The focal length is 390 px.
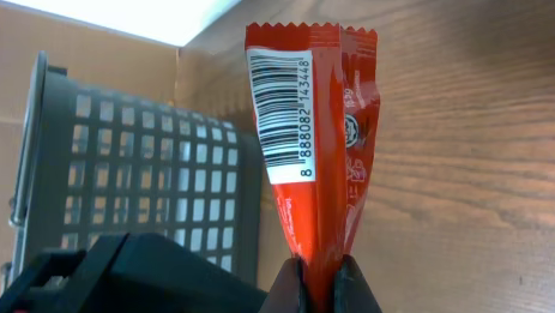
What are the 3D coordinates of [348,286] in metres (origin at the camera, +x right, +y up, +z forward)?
(0.014, -0.026, 0.076)

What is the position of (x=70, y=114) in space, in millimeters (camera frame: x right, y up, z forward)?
(-207, 43, 410)

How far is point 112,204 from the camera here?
430 mm

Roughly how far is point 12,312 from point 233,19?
65.6cm

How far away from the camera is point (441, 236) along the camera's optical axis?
311mm

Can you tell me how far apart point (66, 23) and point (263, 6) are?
447 mm

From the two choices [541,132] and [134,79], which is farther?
[134,79]

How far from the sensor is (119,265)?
123 mm

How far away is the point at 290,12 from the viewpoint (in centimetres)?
54.0

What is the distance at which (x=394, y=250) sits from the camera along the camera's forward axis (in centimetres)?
35.0

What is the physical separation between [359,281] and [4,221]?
33.23 inches

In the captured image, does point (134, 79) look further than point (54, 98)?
Yes

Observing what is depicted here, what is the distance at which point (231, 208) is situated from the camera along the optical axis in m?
0.523

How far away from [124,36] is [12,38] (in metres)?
0.196

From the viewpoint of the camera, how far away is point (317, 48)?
0.090m

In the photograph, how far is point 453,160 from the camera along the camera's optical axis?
30.7 cm

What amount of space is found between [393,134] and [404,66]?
6.6 cm

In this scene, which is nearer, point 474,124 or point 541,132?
point 541,132

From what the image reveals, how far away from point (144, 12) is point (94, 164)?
458 mm

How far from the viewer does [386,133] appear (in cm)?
37.1

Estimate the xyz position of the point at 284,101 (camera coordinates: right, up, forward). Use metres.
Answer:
(0.002, 0.013, 0.090)

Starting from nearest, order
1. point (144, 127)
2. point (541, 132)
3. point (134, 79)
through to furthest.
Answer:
point (541, 132) → point (144, 127) → point (134, 79)

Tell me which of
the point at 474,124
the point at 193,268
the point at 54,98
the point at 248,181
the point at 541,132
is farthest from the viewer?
the point at 248,181
